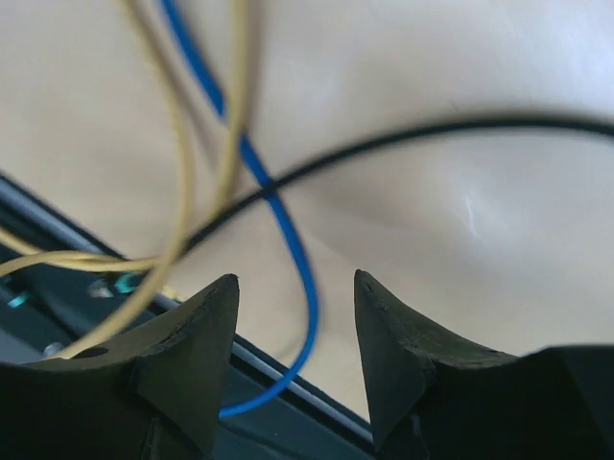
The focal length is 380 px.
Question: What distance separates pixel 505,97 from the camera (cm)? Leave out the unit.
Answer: 14.0

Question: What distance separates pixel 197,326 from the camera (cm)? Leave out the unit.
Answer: 9.2

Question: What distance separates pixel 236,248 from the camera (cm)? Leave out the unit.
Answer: 21.2

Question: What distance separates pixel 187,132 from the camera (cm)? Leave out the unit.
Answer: 18.3

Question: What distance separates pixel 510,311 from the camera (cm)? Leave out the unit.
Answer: 18.6

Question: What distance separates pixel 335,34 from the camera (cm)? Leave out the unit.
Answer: 14.4

